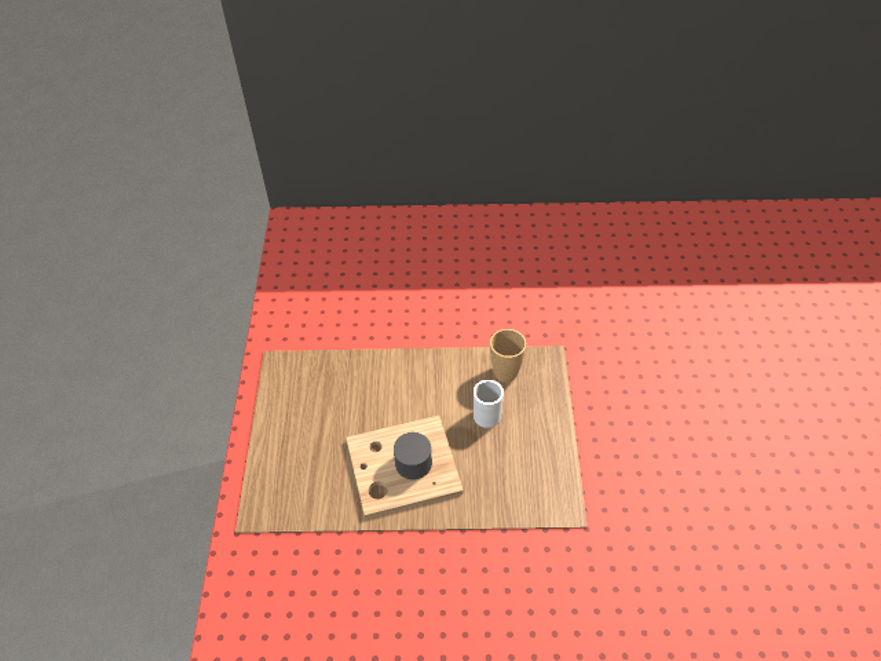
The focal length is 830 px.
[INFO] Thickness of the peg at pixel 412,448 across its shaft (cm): 4.5 cm
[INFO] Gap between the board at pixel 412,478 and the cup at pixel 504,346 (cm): 9.5 cm
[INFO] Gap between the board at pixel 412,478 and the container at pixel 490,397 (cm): 4.3 cm
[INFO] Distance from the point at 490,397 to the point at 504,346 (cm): 7.6 cm
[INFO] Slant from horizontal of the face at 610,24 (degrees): 90°
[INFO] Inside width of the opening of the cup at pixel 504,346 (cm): 4.2 cm
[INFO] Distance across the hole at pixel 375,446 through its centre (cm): 1.6 cm
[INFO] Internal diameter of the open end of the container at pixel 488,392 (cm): 3.2 cm
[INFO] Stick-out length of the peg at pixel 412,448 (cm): 3.6 cm
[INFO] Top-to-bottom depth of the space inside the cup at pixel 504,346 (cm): 6.0 cm
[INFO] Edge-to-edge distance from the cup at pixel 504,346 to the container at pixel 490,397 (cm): 3.2 cm
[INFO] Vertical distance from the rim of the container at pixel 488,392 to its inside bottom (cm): 4.9 cm
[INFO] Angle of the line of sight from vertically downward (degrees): 39°
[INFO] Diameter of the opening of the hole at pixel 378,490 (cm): 2.4 cm
